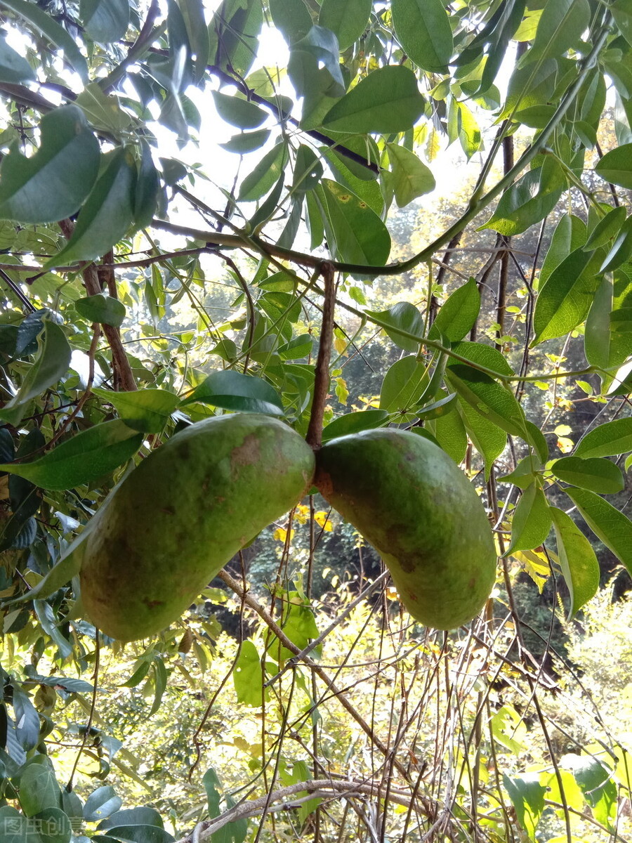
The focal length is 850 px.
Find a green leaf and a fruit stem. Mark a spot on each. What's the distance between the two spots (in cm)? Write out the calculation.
Green leaf: at (102, 213), depth ≈ 35.1 cm
Fruit stem: at (321, 361), depth ≈ 39.1 cm
Difference across the image ≈ 10.8 cm
Depth difference = 39.1 - 35.1 = 4.0 cm
Total distance = √(difference across the image² + depth difference²) = √(10.8² + 4.0²) = 11.5 cm
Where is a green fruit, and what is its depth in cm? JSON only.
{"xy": [188, 519], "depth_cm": 33.7}
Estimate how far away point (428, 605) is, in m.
0.401
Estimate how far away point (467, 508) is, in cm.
38.8
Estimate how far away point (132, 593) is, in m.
0.341
